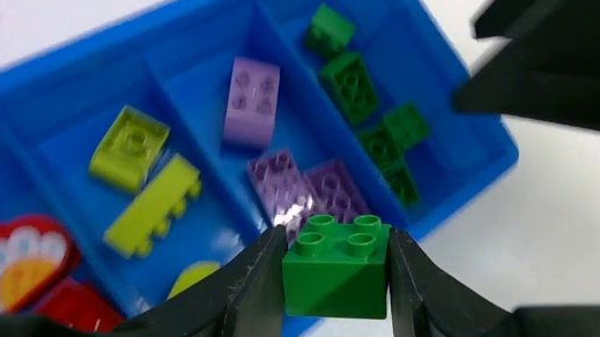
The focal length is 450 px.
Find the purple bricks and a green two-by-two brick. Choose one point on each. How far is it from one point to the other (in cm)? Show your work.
Purple bricks: pixel (296, 182), depth ~ 31.6 cm
Green two-by-two brick: pixel (335, 279), depth ~ 13.4 cm
Gap across the image ~ 4.6 cm
Depth gap = 31.6 - 13.4 = 18.2 cm
Straight-line distance = sqrt(gap across the image**2 + depth gap**2) = sqrt(4.6**2 + 18.2**2) = 18.8 cm
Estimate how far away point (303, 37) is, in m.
0.36
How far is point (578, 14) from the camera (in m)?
0.18
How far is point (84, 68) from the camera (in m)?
0.24
